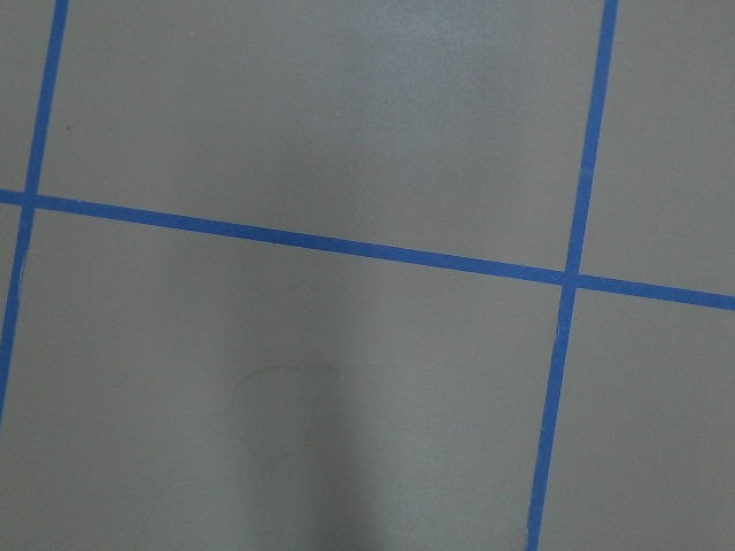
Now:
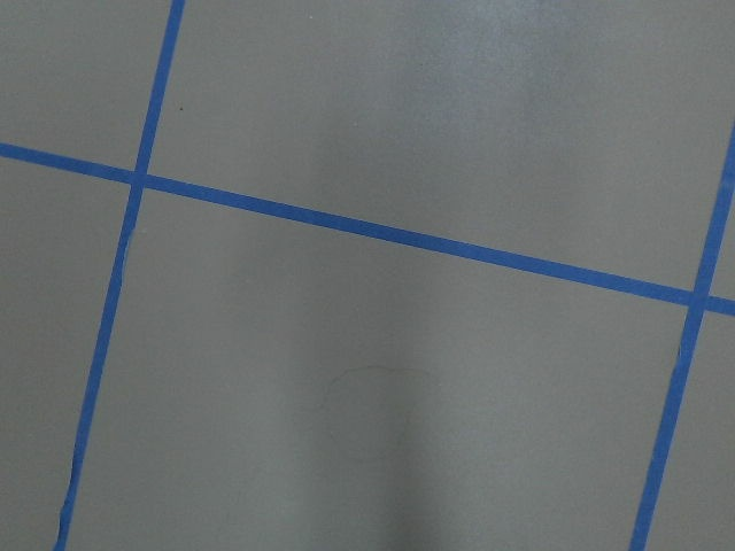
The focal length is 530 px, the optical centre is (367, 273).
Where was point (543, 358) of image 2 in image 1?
[436, 344]
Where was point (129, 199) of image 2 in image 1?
[20, 220]
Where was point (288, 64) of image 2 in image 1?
[173, 79]
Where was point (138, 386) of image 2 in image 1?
[43, 407]
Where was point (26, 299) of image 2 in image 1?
out of view
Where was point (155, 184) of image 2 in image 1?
[47, 204]
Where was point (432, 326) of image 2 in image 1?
[330, 323]
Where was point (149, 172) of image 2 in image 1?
[40, 192]
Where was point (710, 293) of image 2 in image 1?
[579, 271]
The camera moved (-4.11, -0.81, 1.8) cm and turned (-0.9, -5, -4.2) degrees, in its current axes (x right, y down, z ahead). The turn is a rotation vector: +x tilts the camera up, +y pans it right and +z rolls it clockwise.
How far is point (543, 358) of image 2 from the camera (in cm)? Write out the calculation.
Same point in image 1: (436, 344)
Lens distortion: small
Without the rotation = (436, 344) rotated by (0.9, 5, 4.2) degrees = (478, 343)
Disparity in x = 478 - 543 = -65 px
Pixels from centre = 478 - 367 = 111 px
Depth = (focal length · move right - pixels from centre · move ahead) / disparity = (530 · (-4.11) - 111 · 1.8) / (-65) = (-2178.3 - 199.8) / (-65) = -2378.1 / (-65) = 36.6 cm
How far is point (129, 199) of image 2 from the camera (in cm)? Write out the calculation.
Same point in image 1: (20, 220)
Lens distortion: small
Without the rotation = (20, 220) rotated by (0.9, 5, 4.2) degrees = (87, 192)
Disparity in x = 87 - 129 = -42 px
Pixels from centre = 87 - 367 = -280 px
Depth = (focal length · move right - pixels from centre · move ahead) / disparity = (530 · (-4.11) - (-280) · 1.8) / (-42) = (-2178.3 - (-504)) / (-42) = -1674.3 / (-42) = 39.9 cm
